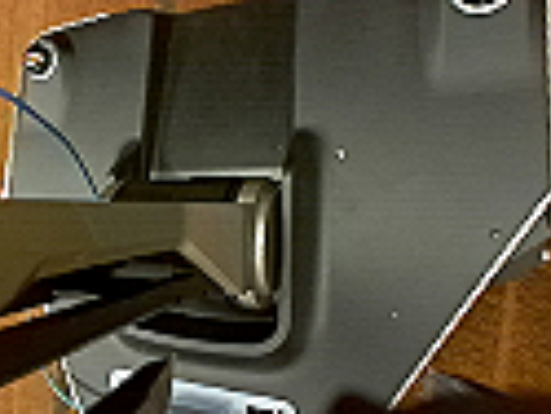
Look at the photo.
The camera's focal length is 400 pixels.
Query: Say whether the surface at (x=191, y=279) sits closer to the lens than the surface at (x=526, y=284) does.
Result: Yes.
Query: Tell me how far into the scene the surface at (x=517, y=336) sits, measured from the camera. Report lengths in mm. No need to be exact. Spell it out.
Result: Six hundred ten millimetres.
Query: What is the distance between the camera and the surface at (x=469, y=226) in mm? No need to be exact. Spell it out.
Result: Three hundred sixty-nine millimetres.
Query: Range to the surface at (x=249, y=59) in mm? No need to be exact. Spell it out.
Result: Four hundred sixty-six millimetres.
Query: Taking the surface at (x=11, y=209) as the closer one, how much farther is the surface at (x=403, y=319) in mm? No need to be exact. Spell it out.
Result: Two hundred thirty-three millimetres.
